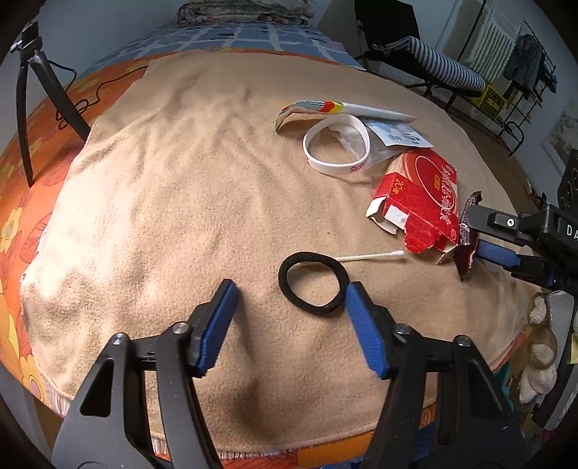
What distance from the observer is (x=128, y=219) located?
0.127m

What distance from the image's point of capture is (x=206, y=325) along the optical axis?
0.075m

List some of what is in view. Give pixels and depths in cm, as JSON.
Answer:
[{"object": "blanket", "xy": [180, 187], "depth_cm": 14.7}, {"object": "wristband", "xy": [337, 149], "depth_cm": 19.9}, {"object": "paper slip", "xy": [397, 134], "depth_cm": 20.1}, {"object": "cotton swab", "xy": [372, 256], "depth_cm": 14.5}, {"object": "tube", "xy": [346, 108], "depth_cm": 18.5}, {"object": "torn box", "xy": [418, 201], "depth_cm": 16.0}]

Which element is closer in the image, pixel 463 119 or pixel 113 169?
pixel 113 169

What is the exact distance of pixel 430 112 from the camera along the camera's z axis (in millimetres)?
346

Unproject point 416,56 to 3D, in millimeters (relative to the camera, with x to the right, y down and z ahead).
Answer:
(531, -720, 605)

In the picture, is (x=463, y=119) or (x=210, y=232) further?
(x=463, y=119)

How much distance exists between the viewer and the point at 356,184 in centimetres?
18.0

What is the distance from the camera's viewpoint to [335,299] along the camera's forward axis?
0.402 ft

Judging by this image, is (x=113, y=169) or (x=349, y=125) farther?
(x=349, y=125)

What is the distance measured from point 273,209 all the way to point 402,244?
0.338 feet

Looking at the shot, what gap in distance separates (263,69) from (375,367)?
0.364 meters

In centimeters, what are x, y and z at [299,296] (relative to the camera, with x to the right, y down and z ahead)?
(0.6, 4.0, 12.6)

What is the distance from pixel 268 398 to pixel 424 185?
20.5 centimetres

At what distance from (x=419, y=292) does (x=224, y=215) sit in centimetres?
15.0

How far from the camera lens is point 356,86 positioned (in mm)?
305

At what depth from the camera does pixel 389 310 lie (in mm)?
131

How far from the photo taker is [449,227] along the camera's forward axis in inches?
6.00
